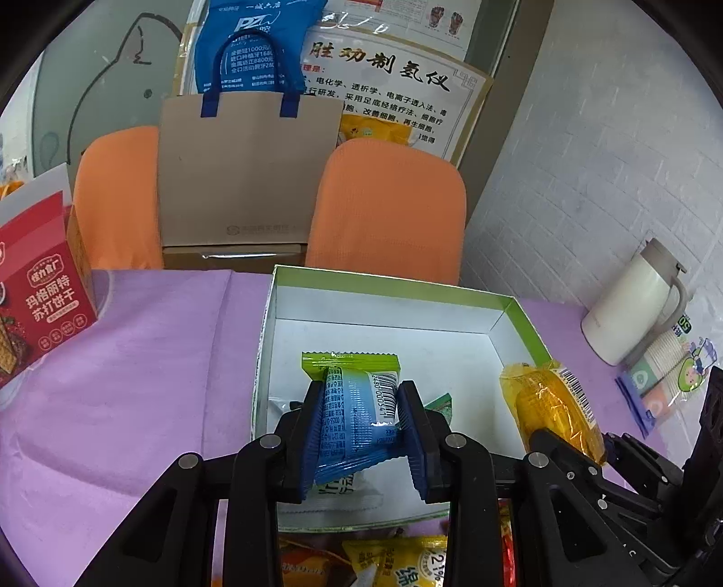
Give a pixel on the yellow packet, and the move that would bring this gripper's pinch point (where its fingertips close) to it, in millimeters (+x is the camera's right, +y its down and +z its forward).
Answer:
(554, 411), offset (115, 22, 1)

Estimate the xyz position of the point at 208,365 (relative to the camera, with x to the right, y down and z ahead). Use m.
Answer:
(-0.139, 0.043, 0.220)

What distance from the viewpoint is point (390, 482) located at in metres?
0.189

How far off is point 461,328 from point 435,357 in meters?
0.061

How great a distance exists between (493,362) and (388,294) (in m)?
0.161

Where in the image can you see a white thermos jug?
(633, 307)

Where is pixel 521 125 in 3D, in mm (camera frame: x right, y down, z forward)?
(529, -643, 653)

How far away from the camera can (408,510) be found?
174 mm

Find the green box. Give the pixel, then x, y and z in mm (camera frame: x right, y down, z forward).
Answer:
[389, 280], at (25, -36, 266)

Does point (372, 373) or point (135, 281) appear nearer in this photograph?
point (372, 373)

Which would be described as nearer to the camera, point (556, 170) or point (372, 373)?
point (372, 373)

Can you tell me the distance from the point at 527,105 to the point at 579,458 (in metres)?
1.027

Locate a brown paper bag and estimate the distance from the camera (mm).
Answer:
(244,181), 527 mm

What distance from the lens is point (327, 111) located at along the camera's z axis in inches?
19.01

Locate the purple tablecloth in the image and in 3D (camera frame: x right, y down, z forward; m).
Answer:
[136, 361], at (-0.213, 0.041, 0.196)

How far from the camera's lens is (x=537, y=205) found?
0.657 m

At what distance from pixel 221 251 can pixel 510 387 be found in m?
0.672

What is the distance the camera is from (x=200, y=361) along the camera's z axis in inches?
8.71

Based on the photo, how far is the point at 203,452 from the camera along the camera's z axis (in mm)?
167

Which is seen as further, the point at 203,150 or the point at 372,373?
the point at 203,150

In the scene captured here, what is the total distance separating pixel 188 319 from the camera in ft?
0.812

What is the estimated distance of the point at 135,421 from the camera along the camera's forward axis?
161 mm

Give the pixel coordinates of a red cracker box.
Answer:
(34, 294)
